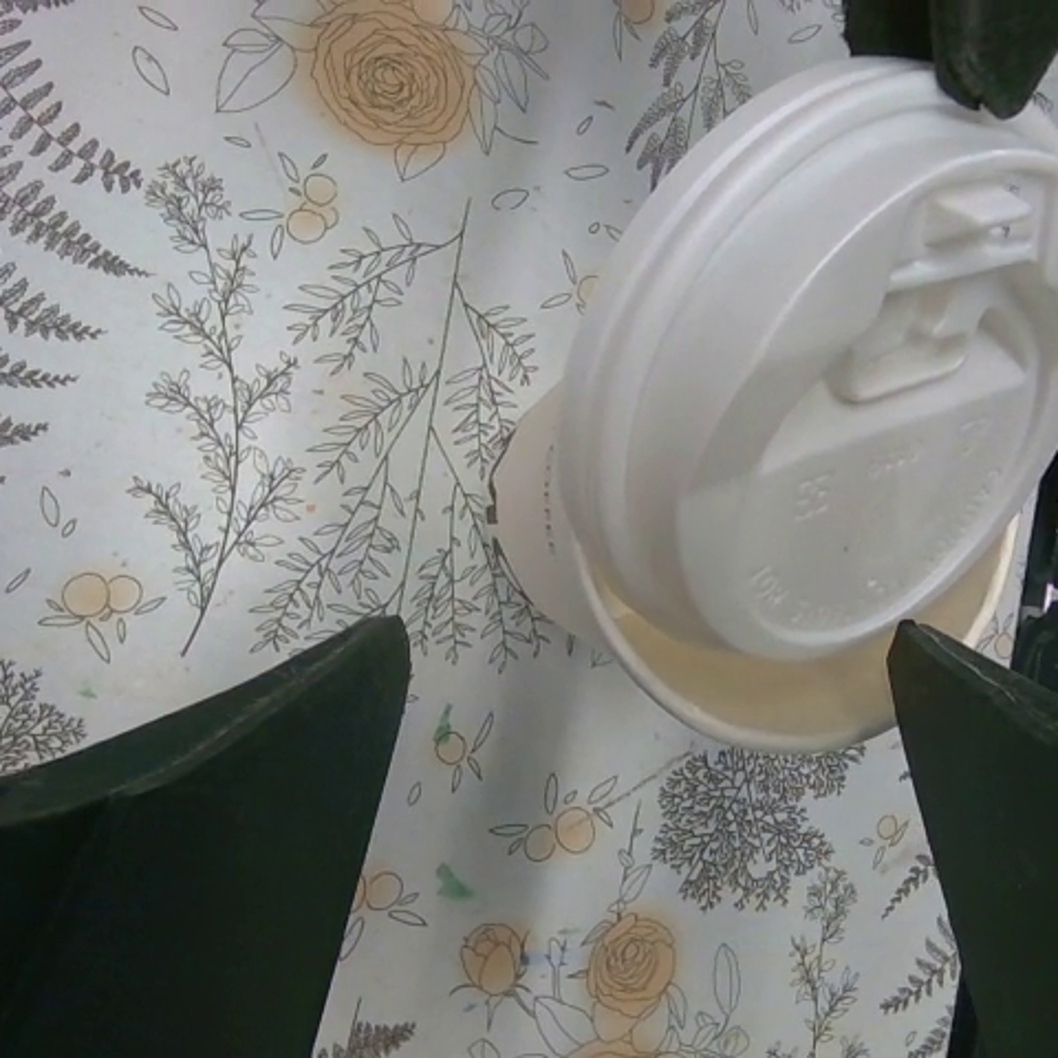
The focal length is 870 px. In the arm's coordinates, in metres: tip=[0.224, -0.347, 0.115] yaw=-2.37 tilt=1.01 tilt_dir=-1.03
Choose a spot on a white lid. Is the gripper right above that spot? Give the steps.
White lid: at (847, 325)
Spot straight below the gripper: (649, 641)
Gap right in the image ≈ 0.004 m
Gap up in the image ≈ 0.038 m
Image right, in the arm's axes = (cos(yaw), sin(yaw)) = (cos(-2.37), sin(-2.37)) = (-0.717, -0.697)
Image up, in the arm's axes = (-sin(yaw), cos(yaw)) = (0.697, -0.717)
Move = gap right × image right + gap up × image up = 0.004 × (-0.717, -0.697) + 0.038 × (0.697, -0.717) = (0.024, -0.030) m
Target = tip + move = (0.224, -0.347) + (0.024, -0.030) = (0.248, -0.377) m
Length of the move = √(0.024² + (-0.030)²) = 0.038 m
Lined up (within 0.02 m)? 0.038 ≥ 0.02, so no
